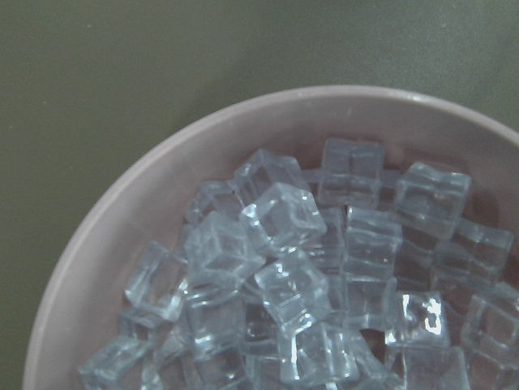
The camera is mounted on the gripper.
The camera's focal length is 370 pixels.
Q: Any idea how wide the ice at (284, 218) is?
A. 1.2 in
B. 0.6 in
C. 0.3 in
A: A
